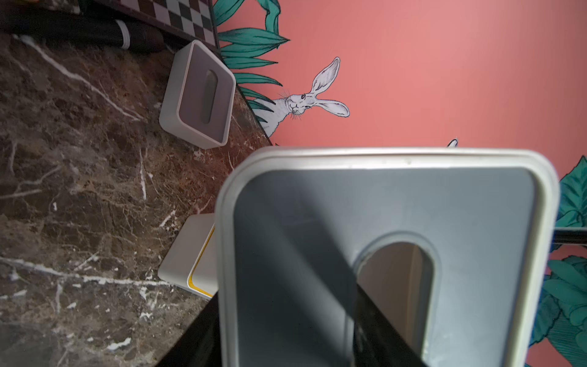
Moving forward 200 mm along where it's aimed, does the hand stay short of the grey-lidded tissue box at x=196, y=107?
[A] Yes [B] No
A
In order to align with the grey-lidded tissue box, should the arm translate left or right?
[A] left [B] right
A
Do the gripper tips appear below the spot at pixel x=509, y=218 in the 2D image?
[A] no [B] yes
B
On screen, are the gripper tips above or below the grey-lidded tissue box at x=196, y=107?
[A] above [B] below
B
